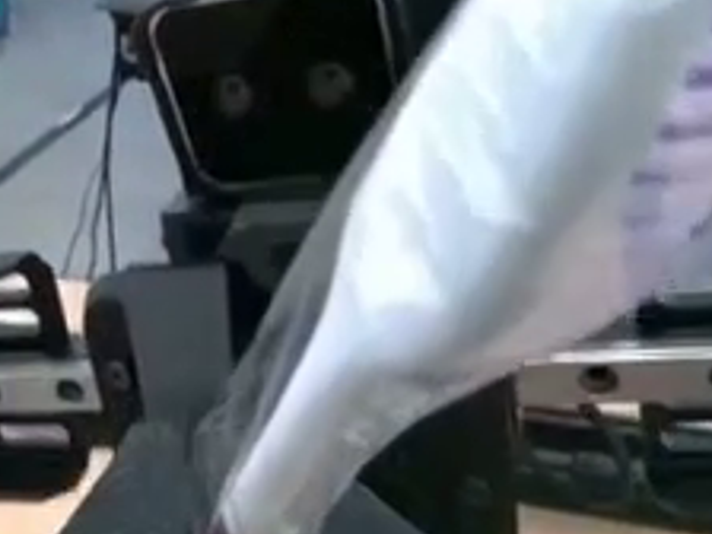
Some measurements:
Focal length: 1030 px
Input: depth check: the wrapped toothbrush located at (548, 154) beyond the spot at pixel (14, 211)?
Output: No.
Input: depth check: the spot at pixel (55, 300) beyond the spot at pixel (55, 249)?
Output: No.
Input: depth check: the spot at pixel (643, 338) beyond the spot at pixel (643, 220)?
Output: Yes.
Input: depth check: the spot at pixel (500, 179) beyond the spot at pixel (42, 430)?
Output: No.
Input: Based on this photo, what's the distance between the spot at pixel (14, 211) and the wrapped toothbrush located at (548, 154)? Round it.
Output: Roughly 311 centimetres.
